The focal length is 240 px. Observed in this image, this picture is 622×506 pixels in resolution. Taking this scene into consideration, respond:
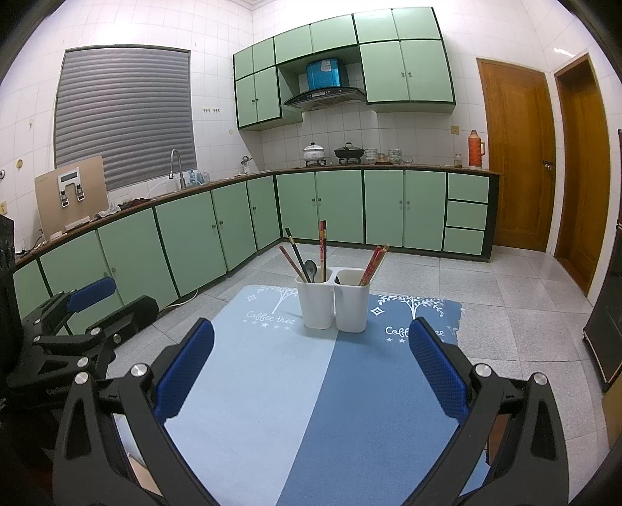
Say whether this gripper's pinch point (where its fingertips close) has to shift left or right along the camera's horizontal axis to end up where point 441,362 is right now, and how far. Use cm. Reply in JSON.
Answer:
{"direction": "right", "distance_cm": 5.2}

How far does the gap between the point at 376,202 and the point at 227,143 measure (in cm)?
176.3

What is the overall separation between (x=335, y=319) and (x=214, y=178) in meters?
2.277

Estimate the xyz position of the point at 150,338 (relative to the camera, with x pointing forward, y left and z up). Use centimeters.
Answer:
(119.3, 102.8, -53.8)

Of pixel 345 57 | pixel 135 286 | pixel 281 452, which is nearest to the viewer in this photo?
pixel 281 452

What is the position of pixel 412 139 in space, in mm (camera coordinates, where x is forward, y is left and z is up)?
(2062, -1023, 1156)

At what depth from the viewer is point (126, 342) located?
1.144m

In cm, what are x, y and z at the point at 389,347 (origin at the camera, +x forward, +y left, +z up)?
(43.7, -15.7, -18.7)

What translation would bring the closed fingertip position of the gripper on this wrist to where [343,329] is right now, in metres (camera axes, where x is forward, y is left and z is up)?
(0.368, -0.069, -0.127)

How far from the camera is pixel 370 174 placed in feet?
6.304

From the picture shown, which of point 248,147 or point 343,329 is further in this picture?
point 248,147

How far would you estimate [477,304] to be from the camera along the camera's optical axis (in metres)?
1.229

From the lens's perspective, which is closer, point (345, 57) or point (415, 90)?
point (415, 90)

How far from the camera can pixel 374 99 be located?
1698 millimetres

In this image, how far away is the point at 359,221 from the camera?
7.035 feet

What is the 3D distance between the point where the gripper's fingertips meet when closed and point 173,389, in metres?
0.082

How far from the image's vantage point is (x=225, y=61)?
199.8 centimetres

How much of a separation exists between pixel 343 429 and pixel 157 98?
252.1 cm

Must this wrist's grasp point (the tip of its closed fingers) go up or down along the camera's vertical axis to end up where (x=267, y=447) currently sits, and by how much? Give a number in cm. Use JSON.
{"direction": "down", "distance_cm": 24.6}

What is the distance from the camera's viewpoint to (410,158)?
7.057 ft

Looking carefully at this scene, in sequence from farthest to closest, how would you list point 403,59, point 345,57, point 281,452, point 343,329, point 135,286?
1. point 345,57
2. point 403,59
3. point 135,286
4. point 343,329
5. point 281,452

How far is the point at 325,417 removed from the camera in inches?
12.13

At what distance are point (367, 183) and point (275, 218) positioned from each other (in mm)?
1031

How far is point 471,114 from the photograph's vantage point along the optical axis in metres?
1.648

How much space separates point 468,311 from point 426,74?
1852mm

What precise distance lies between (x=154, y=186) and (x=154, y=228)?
0.690 meters
